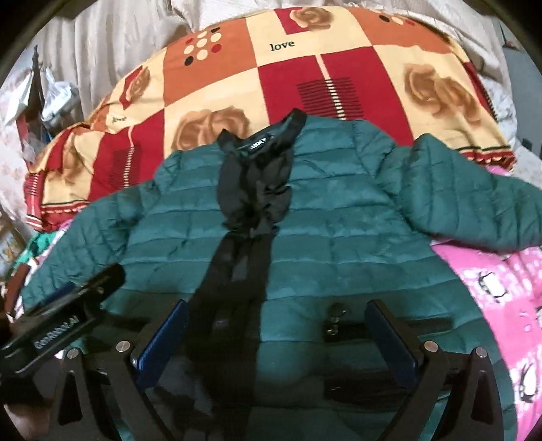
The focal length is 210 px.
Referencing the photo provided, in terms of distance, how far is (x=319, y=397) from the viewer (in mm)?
90

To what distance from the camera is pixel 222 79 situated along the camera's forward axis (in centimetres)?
40.5

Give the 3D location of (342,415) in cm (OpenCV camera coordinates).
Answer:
(4.2, 11.0, 7.6)

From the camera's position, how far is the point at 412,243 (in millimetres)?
209

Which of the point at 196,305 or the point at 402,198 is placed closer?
the point at 196,305

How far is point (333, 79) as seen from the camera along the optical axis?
0.35m

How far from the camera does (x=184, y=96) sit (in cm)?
43.4

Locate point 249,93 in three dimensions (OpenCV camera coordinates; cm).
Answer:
(-4.6, -27.4, 39.4)

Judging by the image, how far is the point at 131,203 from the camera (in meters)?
0.32

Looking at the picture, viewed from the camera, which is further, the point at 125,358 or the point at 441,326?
the point at 441,326

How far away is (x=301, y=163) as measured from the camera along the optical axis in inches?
12.52

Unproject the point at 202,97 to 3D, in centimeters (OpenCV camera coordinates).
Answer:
(-16.2, -29.8, 42.2)

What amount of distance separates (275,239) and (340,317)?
12.8cm

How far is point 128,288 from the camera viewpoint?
21.2cm

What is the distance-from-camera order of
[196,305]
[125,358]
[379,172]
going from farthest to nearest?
[379,172], [196,305], [125,358]

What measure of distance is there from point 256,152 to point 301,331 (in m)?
0.30

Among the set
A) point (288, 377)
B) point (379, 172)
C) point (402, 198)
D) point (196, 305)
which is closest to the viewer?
point (288, 377)

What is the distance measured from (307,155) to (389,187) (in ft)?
0.45

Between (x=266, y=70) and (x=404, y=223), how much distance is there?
1.339ft

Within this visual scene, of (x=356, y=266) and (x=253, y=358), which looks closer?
(x=253, y=358)

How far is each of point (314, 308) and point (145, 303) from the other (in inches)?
6.93

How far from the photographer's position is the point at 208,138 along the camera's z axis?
0.42 meters

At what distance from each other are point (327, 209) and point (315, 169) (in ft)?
0.23
